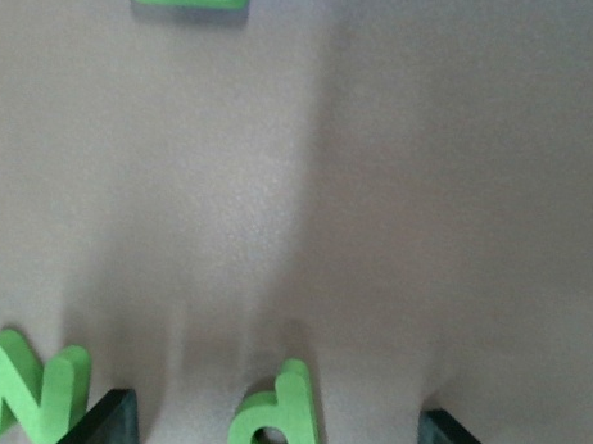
Query: Reading the scene left to right like a line of text, which comes first, the small green foam letter at [45, 397] or the green d-shaped letter at [285, 409]?
Result: the small green foam letter
Query: Suppose the lens faces north horizontally: is the small green foam letter at [45, 397] more to the west or east of the image centre?
Result: west
